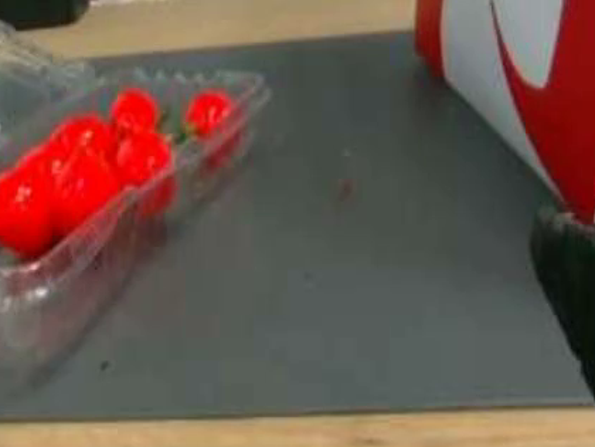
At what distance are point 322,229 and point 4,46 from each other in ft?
0.786

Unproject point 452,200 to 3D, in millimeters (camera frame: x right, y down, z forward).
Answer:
(65, -8, 309)

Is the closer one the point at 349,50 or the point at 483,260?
the point at 483,260

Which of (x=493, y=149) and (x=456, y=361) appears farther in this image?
(x=493, y=149)

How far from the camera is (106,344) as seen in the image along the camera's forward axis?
0.757 feet

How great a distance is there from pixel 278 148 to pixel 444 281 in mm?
137

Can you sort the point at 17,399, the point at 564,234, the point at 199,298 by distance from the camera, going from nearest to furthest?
the point at 564,234 < the point at 17,399 < the point at 199,298

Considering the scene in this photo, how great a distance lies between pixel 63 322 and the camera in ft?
0.745

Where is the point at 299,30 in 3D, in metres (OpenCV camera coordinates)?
(0.000, -0.125, 0.597)

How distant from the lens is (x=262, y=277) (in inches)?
10.35

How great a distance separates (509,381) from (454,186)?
0.120 meters

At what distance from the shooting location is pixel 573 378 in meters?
0.212

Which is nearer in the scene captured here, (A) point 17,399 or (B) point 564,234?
(B) point 564,234

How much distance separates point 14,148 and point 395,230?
0.602 feet

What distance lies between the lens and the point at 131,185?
281mm

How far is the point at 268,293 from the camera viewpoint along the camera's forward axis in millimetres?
254

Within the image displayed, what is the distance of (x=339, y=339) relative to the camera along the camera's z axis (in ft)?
0.755

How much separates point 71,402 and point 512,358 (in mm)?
134

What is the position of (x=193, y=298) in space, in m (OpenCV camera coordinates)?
(-0.039, 0.021, 0.251)

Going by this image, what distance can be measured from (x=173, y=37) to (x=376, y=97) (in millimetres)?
249

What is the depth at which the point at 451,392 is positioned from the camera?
20.8 cm

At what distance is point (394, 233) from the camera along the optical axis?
0.287 metres

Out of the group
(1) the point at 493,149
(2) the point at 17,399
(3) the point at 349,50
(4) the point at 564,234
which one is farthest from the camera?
(3) the point at 349,50
